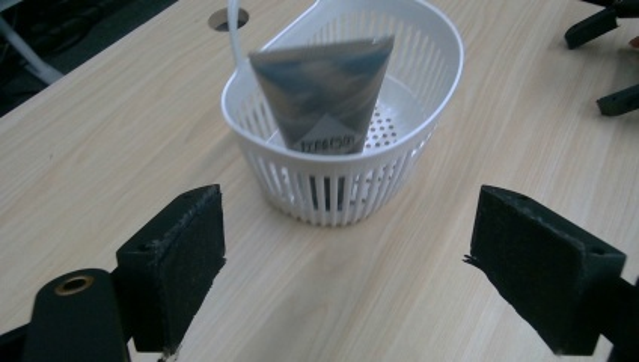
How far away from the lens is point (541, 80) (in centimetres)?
32.3

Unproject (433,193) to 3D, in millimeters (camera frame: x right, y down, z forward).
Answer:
(92, 10, 264)

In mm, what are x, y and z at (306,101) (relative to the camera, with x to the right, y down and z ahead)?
(-7, -40, 166)

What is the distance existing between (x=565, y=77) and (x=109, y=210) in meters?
0.441

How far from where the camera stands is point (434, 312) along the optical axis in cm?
21.8

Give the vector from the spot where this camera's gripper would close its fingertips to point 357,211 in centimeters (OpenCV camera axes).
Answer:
(1.7, 1.4, 11.4)

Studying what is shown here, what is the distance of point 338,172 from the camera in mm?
171

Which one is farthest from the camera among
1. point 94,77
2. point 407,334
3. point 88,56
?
point 88,56

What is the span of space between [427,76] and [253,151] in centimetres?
15.0

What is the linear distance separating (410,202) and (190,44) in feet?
0.984

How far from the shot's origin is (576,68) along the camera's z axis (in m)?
0.330

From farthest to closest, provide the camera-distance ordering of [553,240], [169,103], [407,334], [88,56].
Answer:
[88,56], [169,103], [407,334], [553,240]

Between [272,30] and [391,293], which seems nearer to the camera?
[391,293]

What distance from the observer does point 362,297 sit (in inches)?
8.84

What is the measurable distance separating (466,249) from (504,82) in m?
0.187

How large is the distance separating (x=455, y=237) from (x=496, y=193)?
16.8 cm

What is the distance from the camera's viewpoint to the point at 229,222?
25.7 centimetres

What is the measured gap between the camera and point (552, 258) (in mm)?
71

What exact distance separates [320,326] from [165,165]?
0.621 ft

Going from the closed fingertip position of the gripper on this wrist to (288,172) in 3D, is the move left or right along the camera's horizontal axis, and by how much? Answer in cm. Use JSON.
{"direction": "left", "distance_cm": 2.7}

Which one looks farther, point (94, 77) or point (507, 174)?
point (94, 77)

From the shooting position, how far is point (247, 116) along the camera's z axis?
21.7 centimetres

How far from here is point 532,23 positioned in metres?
0.368

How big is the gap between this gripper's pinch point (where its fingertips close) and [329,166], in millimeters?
55

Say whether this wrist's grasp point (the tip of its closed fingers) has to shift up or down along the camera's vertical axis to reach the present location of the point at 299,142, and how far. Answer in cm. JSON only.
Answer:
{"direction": "up", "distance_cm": 3.0}

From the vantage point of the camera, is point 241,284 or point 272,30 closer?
point 241,284

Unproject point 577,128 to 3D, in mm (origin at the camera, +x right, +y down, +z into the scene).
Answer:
(232, -47, 292)
